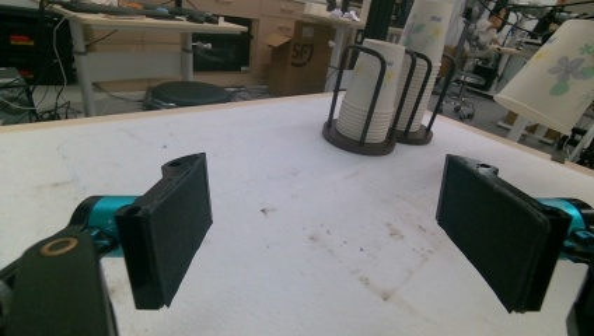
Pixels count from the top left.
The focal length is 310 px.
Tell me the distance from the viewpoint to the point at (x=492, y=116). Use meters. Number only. 3.40
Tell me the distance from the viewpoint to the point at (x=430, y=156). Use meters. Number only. 0.44
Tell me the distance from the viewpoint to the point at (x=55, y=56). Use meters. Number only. 1.89
